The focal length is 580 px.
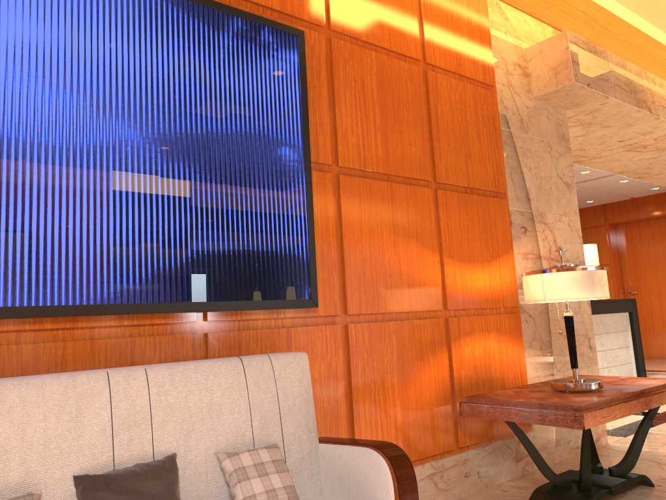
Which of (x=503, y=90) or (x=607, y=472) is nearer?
(x=607, y=472)

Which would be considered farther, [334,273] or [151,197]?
[334,273]

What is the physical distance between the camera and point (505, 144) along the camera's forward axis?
4.26 m

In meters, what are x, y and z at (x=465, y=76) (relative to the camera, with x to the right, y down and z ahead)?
(0.92, -1.05, 4.02)

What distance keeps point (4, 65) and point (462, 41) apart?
2.96m

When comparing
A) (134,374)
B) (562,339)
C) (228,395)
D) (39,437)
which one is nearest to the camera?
(39,437)

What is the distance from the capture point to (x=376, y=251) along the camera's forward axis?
320 cm

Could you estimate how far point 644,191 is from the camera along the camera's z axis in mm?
9726

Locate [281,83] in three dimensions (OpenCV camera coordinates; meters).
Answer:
(-0.26, -0.72, 2.91)

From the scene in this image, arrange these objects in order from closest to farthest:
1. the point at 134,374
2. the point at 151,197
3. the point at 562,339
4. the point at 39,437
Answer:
1. the point at 39,437
2. the point at 134,374
3. the point at 151,197
4. the point at 562,339

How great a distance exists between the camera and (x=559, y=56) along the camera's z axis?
4.45m

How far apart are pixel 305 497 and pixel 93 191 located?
1.45 m

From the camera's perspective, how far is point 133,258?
2.29m

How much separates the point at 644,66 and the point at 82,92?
19.5 ft

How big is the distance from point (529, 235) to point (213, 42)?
8.95 ft

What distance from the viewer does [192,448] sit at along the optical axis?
2.05 meters

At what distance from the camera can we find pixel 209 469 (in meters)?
2.06

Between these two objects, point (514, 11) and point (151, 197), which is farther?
point (514, 11)

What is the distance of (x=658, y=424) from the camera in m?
5.09

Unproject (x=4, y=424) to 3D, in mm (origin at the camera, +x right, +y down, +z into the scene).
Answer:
(-987, 592, 1733)

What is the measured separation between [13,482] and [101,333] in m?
0.64

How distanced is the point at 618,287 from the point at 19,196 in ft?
38.3

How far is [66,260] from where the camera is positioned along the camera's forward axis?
2.13 meters
